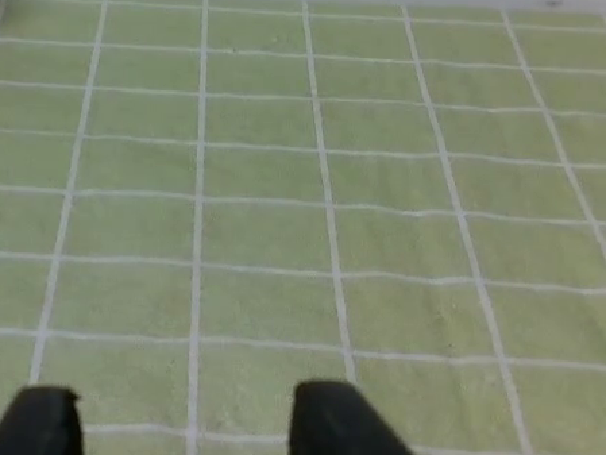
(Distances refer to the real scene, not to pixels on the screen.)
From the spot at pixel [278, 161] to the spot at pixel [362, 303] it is 87mm.
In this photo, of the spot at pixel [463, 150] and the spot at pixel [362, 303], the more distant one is the spot at pixel [463, 150].
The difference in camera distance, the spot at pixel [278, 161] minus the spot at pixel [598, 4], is -130mm.
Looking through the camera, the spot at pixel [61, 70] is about 505mm away.
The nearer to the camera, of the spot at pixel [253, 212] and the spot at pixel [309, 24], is the spot at pixel [253, 212].
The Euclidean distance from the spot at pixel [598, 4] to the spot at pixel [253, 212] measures 243mm.
